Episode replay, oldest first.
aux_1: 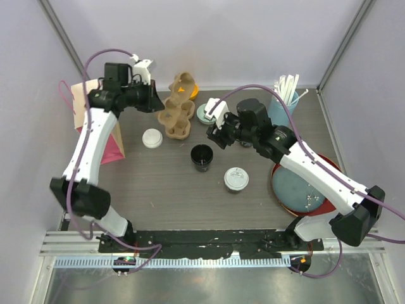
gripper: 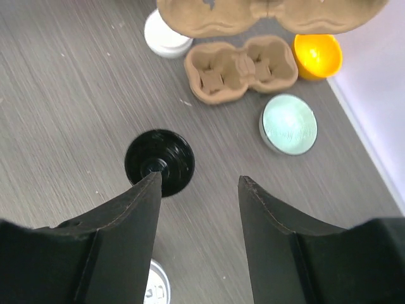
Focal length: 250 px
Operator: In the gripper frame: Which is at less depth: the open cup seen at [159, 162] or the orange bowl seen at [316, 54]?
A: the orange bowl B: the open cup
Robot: B
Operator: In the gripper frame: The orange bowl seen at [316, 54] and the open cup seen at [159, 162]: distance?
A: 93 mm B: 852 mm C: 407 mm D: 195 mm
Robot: C
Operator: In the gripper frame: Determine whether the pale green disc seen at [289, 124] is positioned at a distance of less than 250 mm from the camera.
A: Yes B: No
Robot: B
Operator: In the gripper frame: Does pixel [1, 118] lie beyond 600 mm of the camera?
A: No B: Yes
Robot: A
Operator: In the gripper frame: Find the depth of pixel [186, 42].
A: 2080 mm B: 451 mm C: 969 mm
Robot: B
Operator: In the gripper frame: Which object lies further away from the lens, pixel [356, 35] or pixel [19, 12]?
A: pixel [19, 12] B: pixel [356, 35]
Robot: B
